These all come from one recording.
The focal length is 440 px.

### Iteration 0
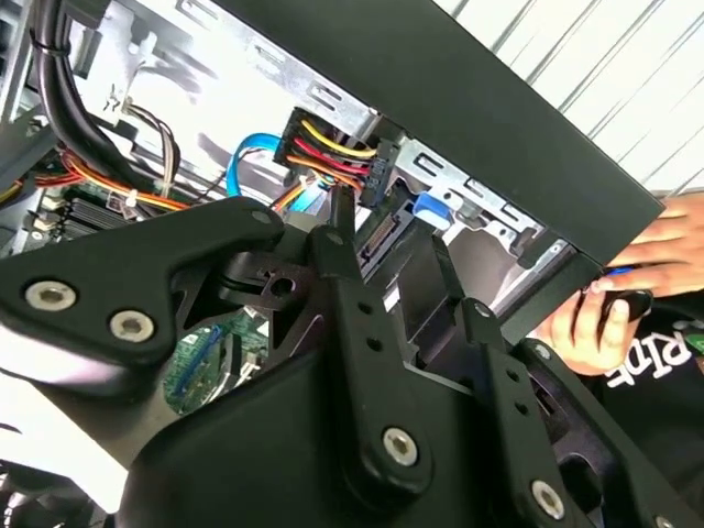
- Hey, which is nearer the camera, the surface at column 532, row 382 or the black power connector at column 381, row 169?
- The surface at column 532, row 382

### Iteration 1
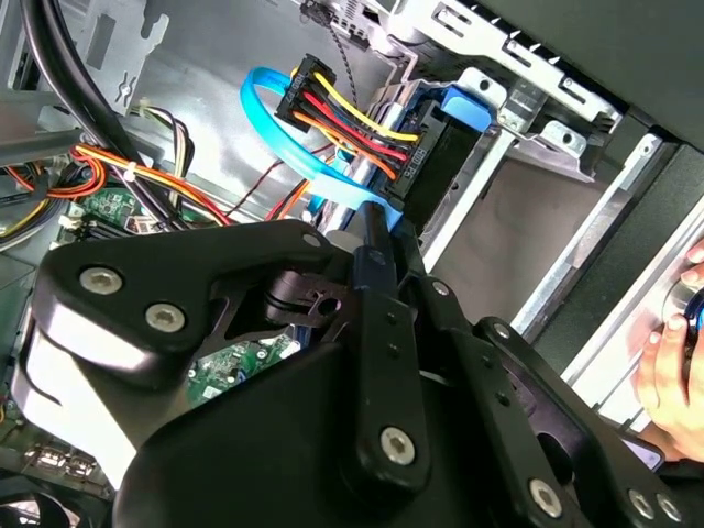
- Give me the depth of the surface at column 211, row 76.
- 11.2 in
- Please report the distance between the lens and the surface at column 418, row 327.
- 4.5 in
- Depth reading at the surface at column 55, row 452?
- 13.9 in
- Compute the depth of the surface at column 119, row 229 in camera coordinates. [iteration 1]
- 11.7 in
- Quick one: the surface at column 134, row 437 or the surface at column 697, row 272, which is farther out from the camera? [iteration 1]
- The surface at column 697, row 272
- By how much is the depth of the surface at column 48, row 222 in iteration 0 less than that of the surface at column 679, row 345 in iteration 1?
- 2.2 in
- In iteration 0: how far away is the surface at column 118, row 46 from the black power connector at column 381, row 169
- 6.6 in
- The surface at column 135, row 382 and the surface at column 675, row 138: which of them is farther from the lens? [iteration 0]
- The surface at column 675, row 138
